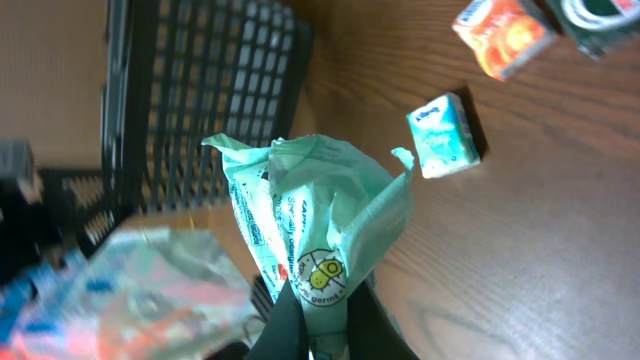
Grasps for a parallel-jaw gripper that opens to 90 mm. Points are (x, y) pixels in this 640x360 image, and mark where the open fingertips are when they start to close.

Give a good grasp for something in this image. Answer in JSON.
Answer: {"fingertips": [[415, 152], [490, 130]]}

